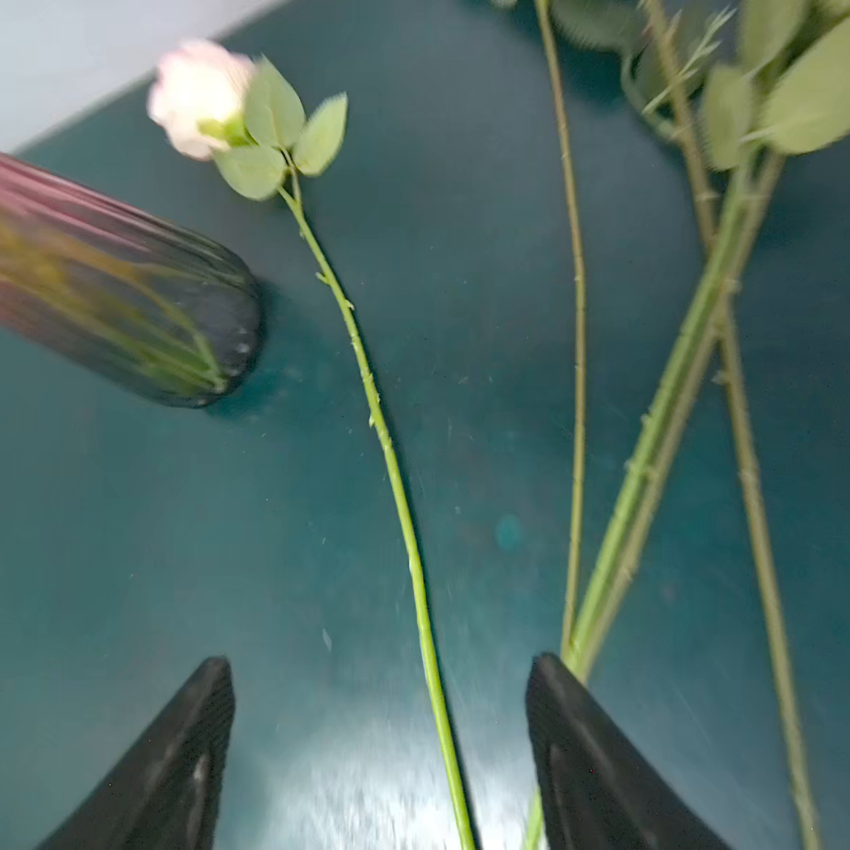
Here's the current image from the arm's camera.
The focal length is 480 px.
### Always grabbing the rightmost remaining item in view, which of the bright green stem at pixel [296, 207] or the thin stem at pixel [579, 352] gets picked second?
the bright green stem

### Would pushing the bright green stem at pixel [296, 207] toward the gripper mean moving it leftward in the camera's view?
no

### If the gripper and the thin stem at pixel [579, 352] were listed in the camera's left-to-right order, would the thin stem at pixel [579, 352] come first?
no

